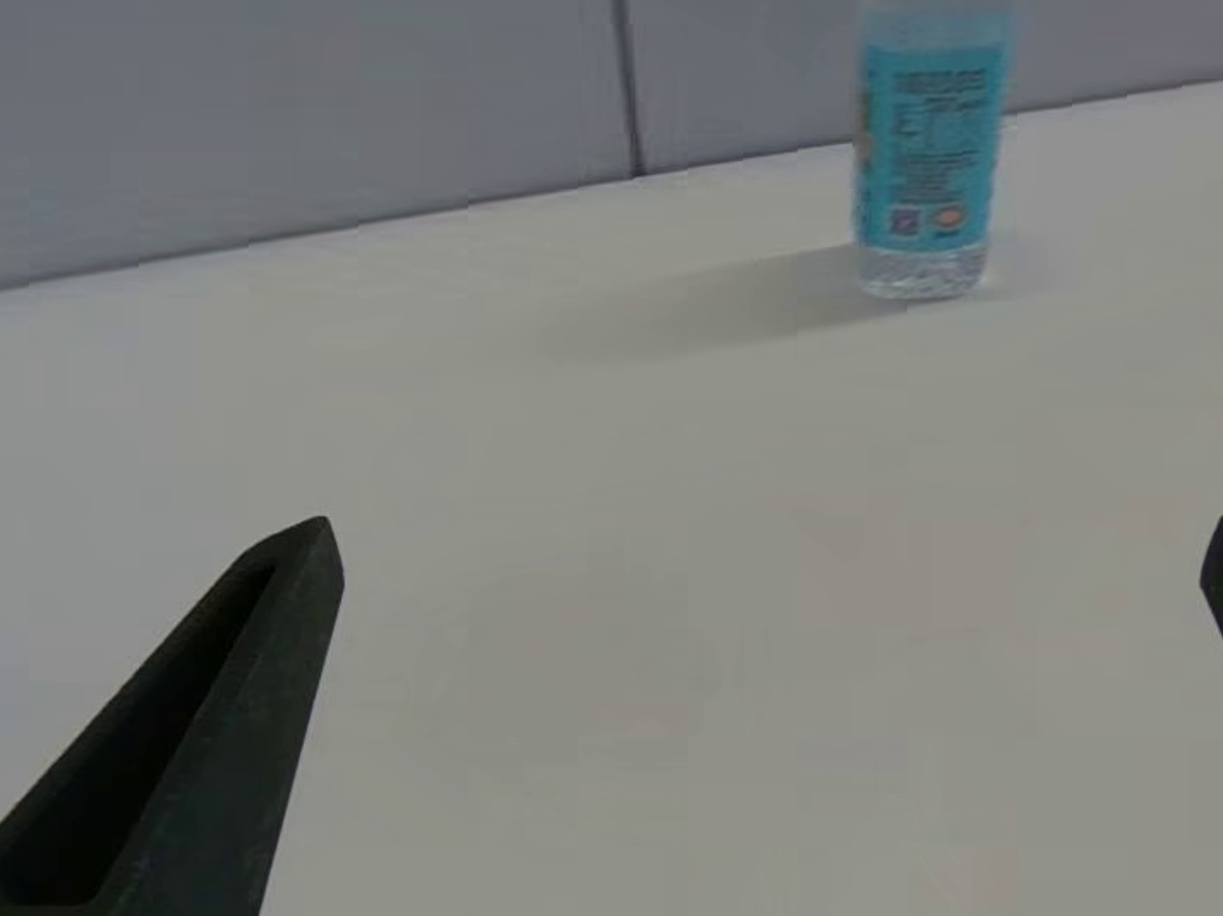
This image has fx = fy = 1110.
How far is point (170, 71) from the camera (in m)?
0.503
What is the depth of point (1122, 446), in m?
0.406
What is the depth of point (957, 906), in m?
0.290
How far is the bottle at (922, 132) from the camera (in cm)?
43.3
